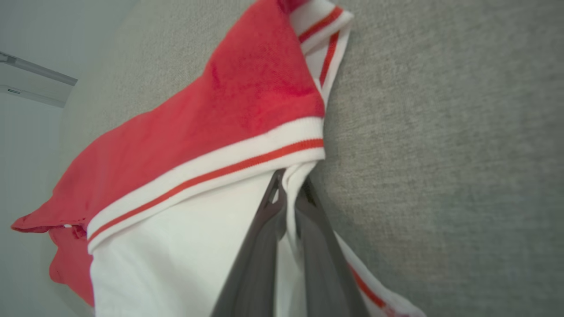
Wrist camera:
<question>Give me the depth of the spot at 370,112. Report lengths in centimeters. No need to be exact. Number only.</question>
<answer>9</answer>
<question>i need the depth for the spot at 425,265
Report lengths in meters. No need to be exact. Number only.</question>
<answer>0.08</answer>
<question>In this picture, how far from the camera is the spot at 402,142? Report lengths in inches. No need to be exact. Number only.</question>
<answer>3</answer>
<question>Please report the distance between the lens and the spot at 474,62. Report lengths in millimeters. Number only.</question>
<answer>74</answer>
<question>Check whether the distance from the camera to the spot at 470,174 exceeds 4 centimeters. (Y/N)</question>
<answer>Y</answer>
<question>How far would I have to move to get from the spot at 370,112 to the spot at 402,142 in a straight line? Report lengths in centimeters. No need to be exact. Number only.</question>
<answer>2</answer>
